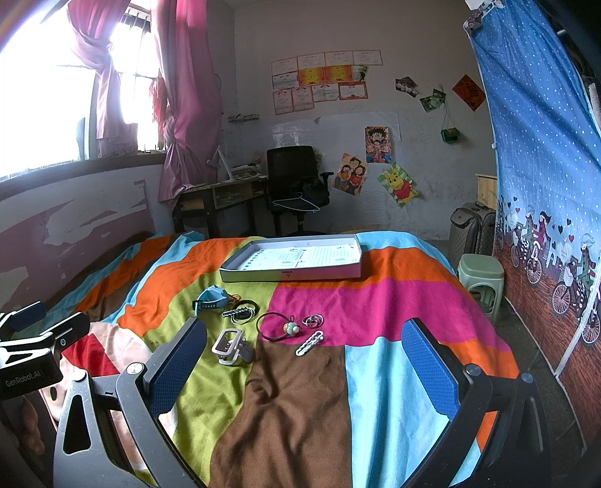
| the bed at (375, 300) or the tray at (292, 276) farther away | The tray. |
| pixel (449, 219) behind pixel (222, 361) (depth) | 1.697 m. |
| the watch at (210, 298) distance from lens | 0.477 m. |
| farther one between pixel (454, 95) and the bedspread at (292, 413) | Pixel (454, 95). |
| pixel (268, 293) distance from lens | 0.491 m. |
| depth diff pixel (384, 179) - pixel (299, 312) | 1.641 m. |
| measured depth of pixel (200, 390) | 0.259 m. |
